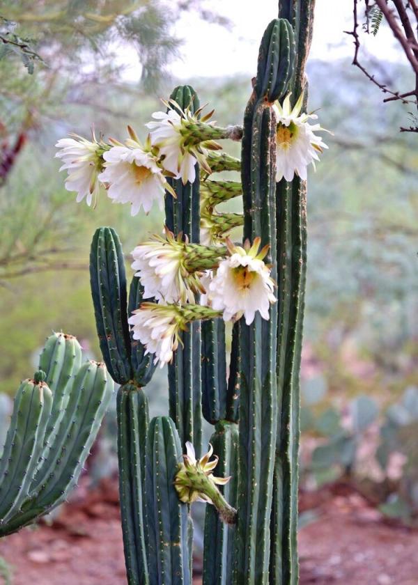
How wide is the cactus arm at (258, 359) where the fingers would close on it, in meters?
roughly 0.071 meters

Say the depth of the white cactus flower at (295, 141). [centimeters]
roughly 261.2 centimeters

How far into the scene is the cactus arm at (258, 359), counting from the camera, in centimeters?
roughly 259.8 centimeters

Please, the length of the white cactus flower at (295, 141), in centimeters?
roughly 19.5 centimeters

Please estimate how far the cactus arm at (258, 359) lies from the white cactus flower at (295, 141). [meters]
roughly 0.501 meters

